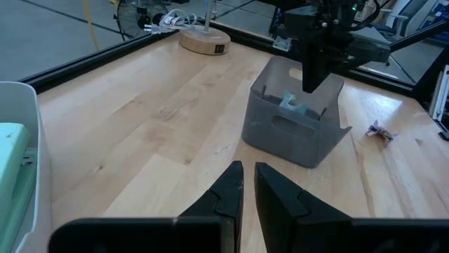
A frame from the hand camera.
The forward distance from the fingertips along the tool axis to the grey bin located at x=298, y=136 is 18 cm.
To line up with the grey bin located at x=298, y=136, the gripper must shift right.
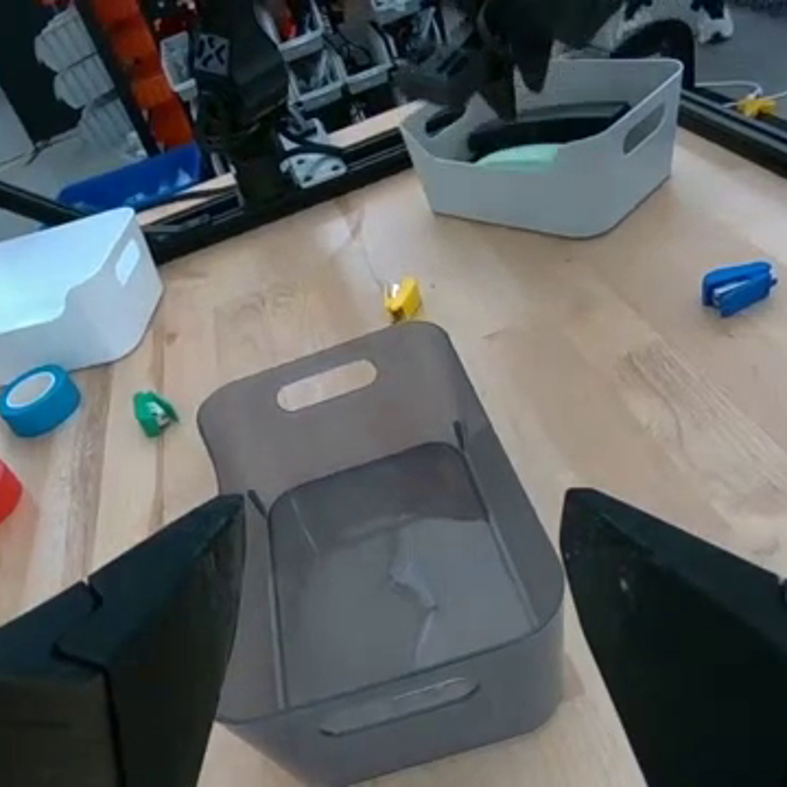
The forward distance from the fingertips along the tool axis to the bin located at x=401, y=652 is 17 cm.
